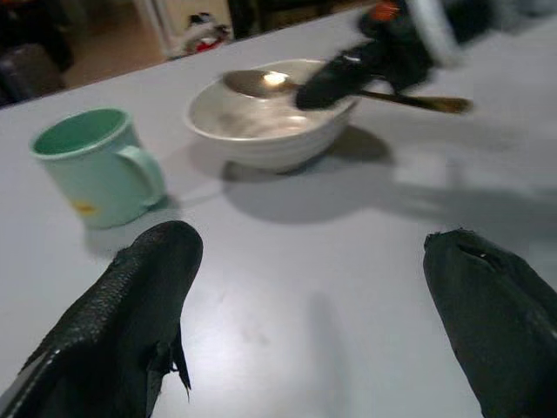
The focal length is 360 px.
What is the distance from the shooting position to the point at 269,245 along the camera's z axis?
0.270m

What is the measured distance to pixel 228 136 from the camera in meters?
0.352

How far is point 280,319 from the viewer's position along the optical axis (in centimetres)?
22.4

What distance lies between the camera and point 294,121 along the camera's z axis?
1.205ft

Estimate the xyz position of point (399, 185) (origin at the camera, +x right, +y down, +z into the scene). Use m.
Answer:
(0.098, -0.020, 0.293)

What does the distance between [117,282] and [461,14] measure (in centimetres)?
22.3

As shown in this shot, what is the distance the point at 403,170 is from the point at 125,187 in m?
0.231

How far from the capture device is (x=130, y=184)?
289 mm

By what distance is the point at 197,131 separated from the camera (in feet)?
0.930

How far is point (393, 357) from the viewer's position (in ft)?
0.636

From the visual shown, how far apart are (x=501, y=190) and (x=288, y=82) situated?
219 millimetres

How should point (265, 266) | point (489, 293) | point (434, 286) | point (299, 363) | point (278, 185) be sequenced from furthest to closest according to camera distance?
point (278, 185), point (265, 266), point (299, 363), point (434, 286), point (489, 293)

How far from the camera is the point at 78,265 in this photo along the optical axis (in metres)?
0.284

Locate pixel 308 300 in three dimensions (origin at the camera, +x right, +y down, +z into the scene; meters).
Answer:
(0.018, 0.058, 0.230)

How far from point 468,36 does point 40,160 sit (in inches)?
11.69

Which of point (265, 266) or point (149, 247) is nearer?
point (149, 247)

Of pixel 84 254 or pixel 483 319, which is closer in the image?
pixel 483 319

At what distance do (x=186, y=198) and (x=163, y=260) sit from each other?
256 millimetres

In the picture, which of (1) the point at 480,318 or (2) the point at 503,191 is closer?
(1) the point at 480,318

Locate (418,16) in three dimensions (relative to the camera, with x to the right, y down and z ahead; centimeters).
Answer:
(7.9, -11.1, 20.4)

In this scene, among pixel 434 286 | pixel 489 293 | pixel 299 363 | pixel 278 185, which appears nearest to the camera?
pixel 489 293

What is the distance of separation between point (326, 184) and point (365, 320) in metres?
0.131

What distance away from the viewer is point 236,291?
24.5 centimetres
